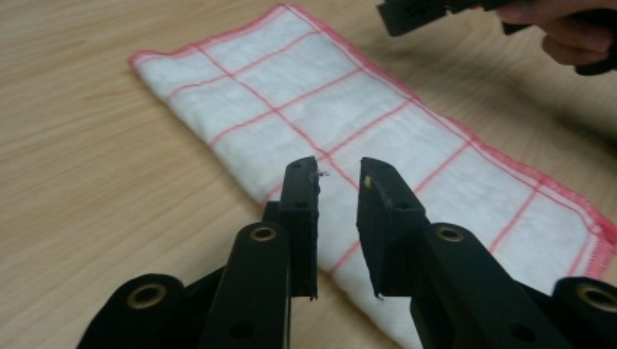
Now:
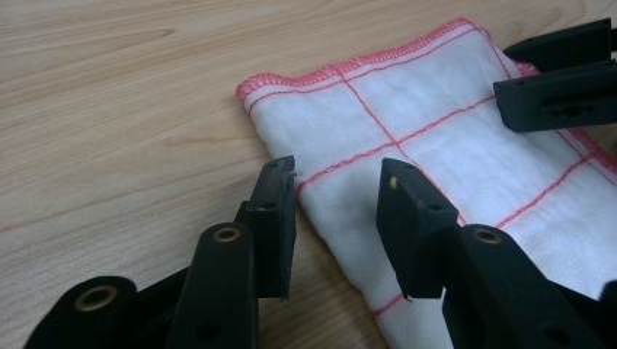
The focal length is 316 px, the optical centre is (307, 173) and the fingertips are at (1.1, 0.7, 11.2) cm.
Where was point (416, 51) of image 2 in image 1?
[251, 28]
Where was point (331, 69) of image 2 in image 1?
[192, 45]
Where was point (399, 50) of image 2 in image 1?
[240, 29]
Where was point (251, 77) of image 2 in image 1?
[135, 53]
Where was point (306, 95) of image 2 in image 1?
[180, 64]
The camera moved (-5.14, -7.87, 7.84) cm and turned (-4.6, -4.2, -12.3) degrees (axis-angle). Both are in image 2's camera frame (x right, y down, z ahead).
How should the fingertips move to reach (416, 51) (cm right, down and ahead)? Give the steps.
In image 1: (251, 28)
Lens distortion: small
With the camera's turn undone = (251, 28) rotated by (4.6, 4.2, 12.3) degrees = (309, -9)
Parallax in x = 309 - 416 = -107 px
Pixels from centre = 309 - 307 = 2 px
Depth = (focal length * move right - pixels from centre * move ahead) / parallax = (316 * (-5.14) - 2 * 7.84) / (-107) = (-1624.24 - 15.68) / (-107) = -1639.92 / (-107) = 15.3 cm
Right of the camera ~ 5.4 cm
Down from the camera ~ -6.0 cm
From the fingertips = (right, down, depth) - fingertips = (5.4, -6.0, 15.3) - (1.1, 0.7, 11.2) = (4.3, -6.7, 4.1) cm
Between the fingers? no
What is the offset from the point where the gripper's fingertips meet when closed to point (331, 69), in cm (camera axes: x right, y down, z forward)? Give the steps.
In image 1: (192, 45)
Lens distortion: small
With the camera's turn undone = (192, 45) rotated by (4.6, 4.2, 12.3) degrees = (246, -2)
Parallax in x = 246 - 331 = -85 px
Pixels from centre = 246 - 307 = -61 px
Depth = (focal length * move right - pixels from centre * move ahead) / parallax = (316 * (-5.14) - (-61) * 7.84) / (-85) = (-1624.24 - (-478.24)) / (-85) = -1146 / (-85) = 13.5 cm
Right of the camera = (x - centre x) * depth / focal length = (331 - 307) * 13.5 / 316 = 1.0 cm
Down from the camera = (y - centre y) * depth / focal length = (69 - 173) * 13.5 / 316 = -4.4 cm
From the fingertips = (right, down, depth) - fingertips = (1.0, -4.4, 13.5) - (1.1, 0.7, 11.2) = (-0.1, -5.1, 2.3) cm
Between the fingers? no
